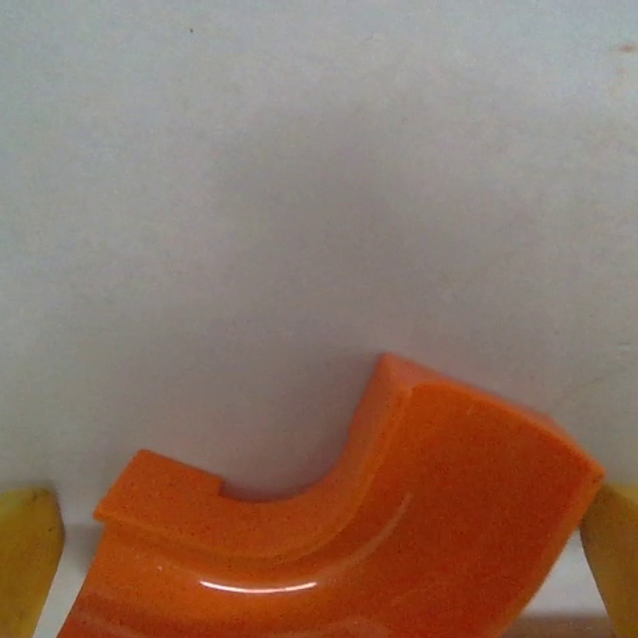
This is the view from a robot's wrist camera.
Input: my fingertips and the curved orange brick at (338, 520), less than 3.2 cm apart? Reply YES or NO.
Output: YES
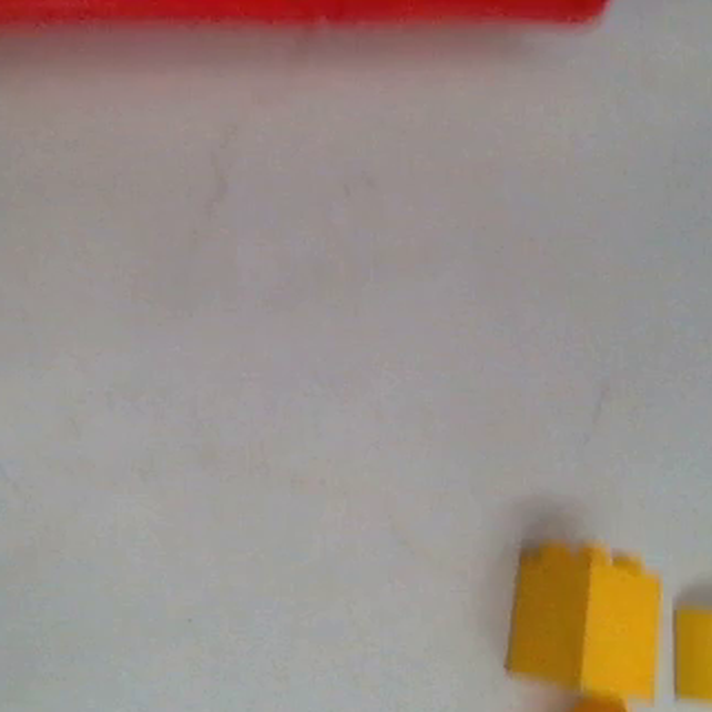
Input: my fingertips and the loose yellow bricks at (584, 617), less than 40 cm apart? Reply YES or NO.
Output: YES
